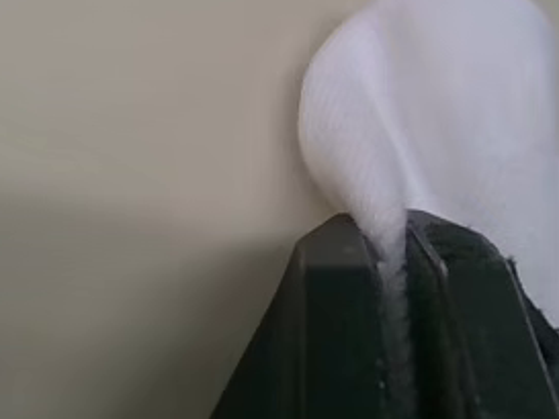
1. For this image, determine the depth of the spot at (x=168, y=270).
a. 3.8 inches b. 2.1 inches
a.
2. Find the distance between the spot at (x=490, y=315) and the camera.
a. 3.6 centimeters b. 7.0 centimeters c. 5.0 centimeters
b.
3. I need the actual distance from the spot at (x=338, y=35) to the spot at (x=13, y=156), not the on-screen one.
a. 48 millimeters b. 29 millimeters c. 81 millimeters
a.
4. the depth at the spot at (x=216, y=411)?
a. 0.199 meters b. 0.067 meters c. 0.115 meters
b.
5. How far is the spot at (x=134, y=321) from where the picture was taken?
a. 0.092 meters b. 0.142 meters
a.
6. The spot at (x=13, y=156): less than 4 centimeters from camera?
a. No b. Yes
a.
